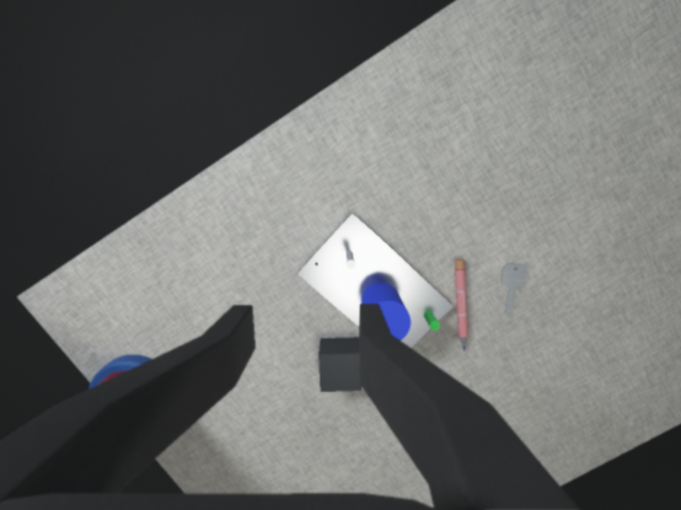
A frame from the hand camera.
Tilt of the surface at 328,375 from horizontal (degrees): 0 degrees
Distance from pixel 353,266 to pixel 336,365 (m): 0.112m
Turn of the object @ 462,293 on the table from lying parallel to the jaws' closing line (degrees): 85 degrees
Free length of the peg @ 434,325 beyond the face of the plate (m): 0.031m
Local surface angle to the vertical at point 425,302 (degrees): 90 degrees
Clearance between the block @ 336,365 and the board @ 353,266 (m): 0.012m
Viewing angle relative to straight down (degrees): 12 degrees
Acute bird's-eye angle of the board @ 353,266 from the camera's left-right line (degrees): 42 degrees
